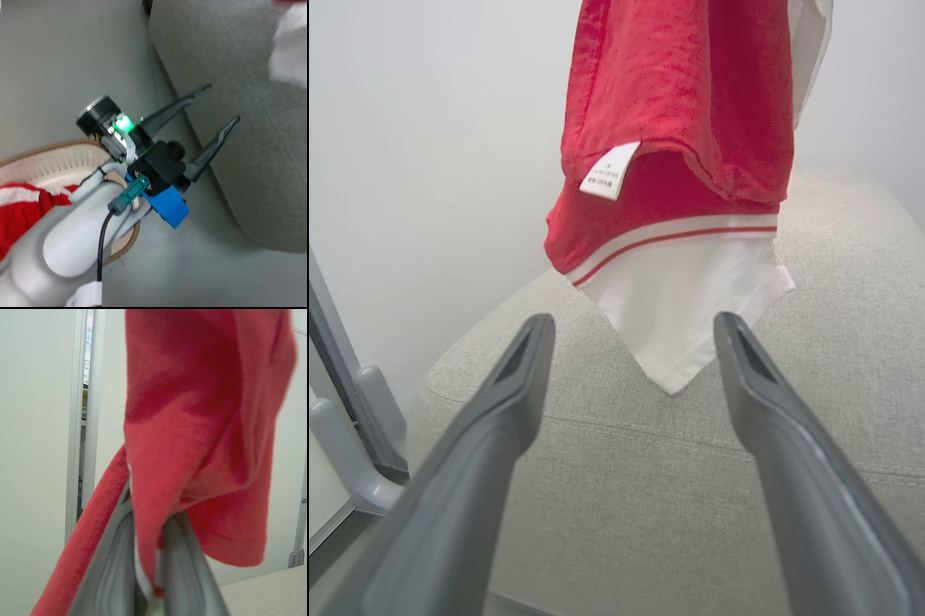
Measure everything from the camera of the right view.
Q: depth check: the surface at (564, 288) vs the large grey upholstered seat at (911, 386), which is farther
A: surface at (564, 288)
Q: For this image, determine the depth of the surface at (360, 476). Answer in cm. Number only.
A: 63.4
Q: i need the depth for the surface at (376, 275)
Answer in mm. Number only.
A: 651
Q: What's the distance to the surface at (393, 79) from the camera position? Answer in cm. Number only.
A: 64.9
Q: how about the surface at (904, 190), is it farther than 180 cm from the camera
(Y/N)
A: N
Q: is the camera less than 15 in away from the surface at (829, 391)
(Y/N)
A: Y
